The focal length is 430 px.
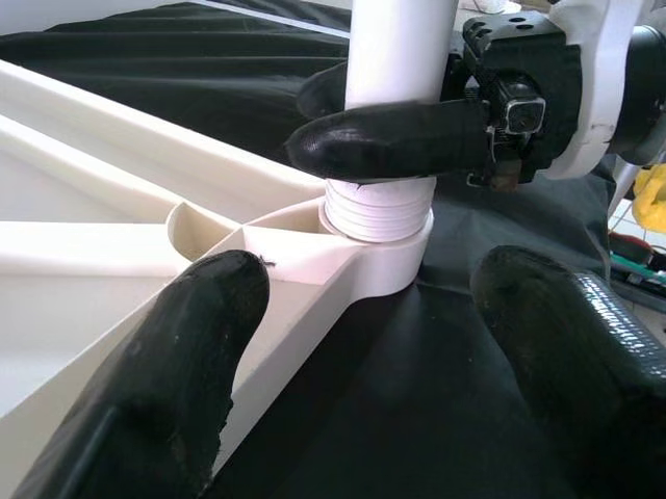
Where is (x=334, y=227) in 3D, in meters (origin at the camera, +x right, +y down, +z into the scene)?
(-0.001, -0.010, 0.193)

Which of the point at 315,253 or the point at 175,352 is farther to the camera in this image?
the point at 315,253

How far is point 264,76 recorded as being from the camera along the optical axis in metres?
0.470

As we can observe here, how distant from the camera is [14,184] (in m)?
0.262

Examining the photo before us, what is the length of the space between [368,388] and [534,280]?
12.8 centimetres

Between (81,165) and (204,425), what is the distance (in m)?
0.227

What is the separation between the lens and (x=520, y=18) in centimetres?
14.7

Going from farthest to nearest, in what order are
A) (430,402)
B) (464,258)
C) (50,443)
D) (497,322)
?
1. (464,258)
2. (430,402)
3. (497,322)
4. (50,443)

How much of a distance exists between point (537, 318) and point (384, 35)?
104 millimetres

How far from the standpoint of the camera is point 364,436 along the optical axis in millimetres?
174

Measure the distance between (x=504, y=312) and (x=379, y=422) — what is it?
0.110 meters

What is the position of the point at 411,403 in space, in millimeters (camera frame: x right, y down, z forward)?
(32, 68, 185)

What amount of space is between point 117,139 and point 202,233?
5.09 inches

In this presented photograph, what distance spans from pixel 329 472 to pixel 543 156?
141 millimetres

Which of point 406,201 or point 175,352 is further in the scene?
point 406,201

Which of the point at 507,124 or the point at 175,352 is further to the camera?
the point at 507,124

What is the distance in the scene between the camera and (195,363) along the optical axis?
0.064 m

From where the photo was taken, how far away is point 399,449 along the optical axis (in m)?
0.171

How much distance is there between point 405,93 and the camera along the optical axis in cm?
14.4

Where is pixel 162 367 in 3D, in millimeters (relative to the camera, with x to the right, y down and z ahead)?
(-25, 17, 60)

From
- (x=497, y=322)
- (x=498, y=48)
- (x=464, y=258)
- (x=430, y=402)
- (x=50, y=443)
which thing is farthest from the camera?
(x=464, y=258)

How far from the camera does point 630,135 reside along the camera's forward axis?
0.152 meters

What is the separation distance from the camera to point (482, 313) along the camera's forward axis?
10.0 cm
